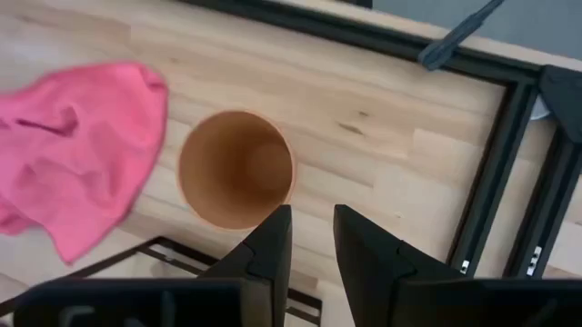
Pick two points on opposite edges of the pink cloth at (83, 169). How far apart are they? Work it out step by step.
True span ~ 22.6 cm
Edge pixels: (83, 66), (83, 252)
Span in pixels = 252 - 66 = 186 px
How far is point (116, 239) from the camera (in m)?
0.357
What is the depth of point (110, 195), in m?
0.345
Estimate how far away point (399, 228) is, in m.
0.310
